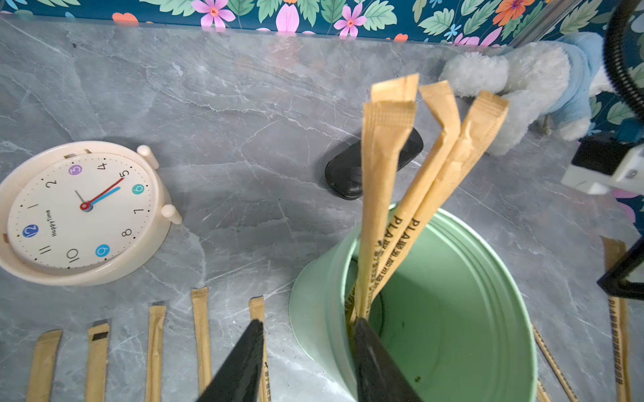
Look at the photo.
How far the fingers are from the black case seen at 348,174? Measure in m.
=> about 0.199 metres
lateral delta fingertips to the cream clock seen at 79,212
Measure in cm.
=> left: 20.6 centimetres
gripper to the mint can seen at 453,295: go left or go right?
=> right
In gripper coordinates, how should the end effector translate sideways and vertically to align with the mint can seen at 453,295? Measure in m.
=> right: 0.094 metres, then down: 0.032 metres
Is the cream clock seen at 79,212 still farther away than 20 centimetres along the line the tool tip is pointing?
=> no
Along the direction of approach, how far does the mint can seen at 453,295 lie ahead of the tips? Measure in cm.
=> about 4.4 centimetres
